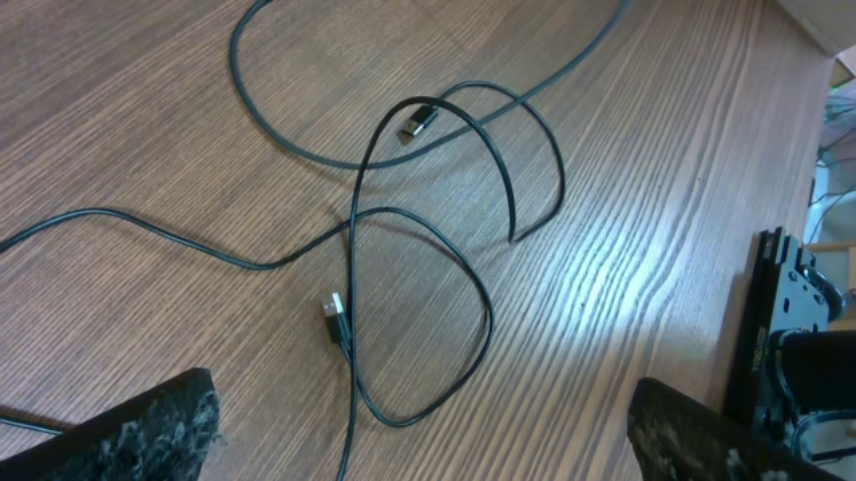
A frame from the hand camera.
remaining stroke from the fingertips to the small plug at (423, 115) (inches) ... 10.5
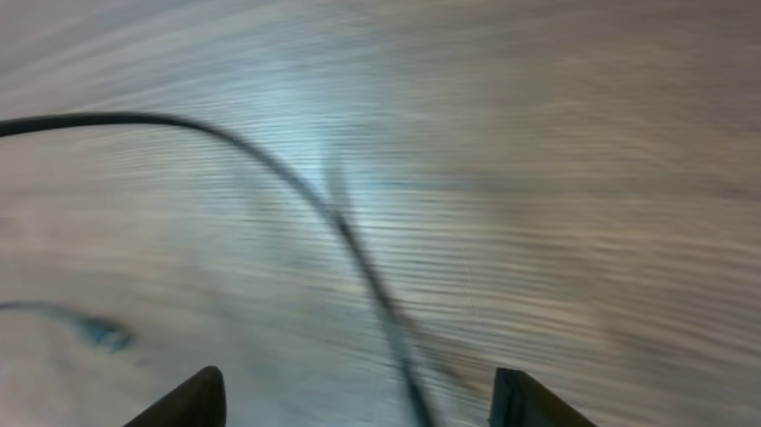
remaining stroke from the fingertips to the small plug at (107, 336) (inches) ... 6.7
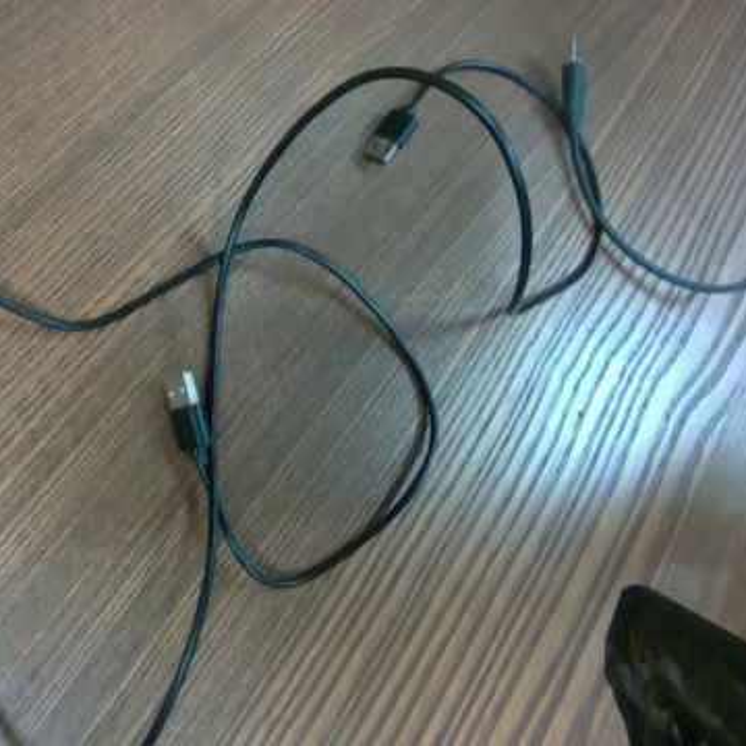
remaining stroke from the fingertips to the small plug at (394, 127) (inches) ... 10.3
